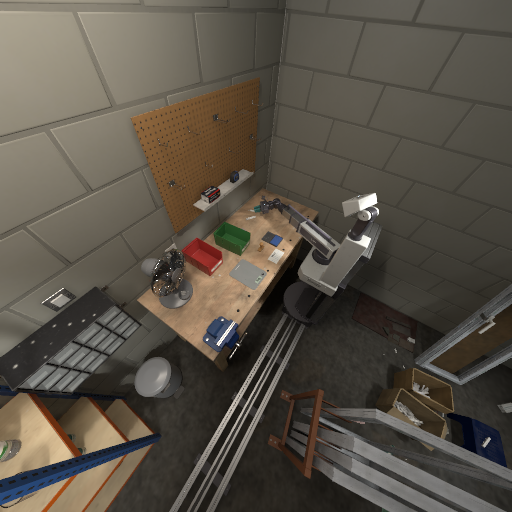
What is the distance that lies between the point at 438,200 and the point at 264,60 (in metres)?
1.468

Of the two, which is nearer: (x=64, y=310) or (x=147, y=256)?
(x=64, y=310)

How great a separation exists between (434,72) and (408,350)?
2.202 metres

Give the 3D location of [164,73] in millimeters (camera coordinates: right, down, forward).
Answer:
(-363, -724, 786)

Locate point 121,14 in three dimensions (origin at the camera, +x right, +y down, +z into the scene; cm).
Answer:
(-41.4, -74.3, 61.0)

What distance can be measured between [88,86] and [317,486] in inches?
97.73

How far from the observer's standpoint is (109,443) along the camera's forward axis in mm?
1099

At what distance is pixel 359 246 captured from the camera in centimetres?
98.1

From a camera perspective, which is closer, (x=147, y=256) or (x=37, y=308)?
(x=37, y=308)

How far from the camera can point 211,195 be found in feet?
4.017

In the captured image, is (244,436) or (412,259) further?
(412,259)

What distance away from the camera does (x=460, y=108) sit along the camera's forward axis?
3.466 feet

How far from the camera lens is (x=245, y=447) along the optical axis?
1468mm

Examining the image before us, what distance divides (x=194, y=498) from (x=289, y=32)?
10.041 feet

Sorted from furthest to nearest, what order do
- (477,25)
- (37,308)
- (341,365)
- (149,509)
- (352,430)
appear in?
(341,365)
(352,430)
(149,509)
(477,25)
(37,308)

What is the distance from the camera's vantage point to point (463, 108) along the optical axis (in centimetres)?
105.1

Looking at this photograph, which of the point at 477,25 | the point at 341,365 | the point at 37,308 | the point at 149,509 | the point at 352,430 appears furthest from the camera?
the point at 341,365

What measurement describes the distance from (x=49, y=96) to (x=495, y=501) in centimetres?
326.3

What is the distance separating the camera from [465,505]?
2.117ft

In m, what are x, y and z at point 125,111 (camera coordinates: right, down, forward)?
(-0.484, -0.536, 0.734)

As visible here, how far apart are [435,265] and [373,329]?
0.849 metres

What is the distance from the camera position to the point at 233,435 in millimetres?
1513

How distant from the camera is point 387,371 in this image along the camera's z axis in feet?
6.103
